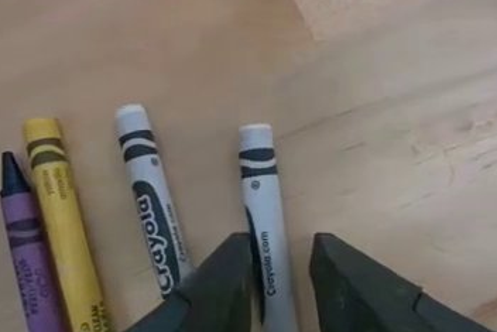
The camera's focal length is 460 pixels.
Q: tcp to the outermost white crayon at x=260, y=191 along the approach axis, how far
[mm] Answer in a sentence.
A: In the gripper's forward direction, the gap from the tips to the outermost white crayon at x=260, y=191 measures 5 mm.
Q: Need the vertical delta between the gripper's pointing axis and the outermost white crayon at x=260, y=191 in tool coordinates. [mm] Answer in a sentence.
A: The vertical component of the outermost white crayon at x=260, y=191's offset from the gripper axis, in the wrist image, is 14 mm up.
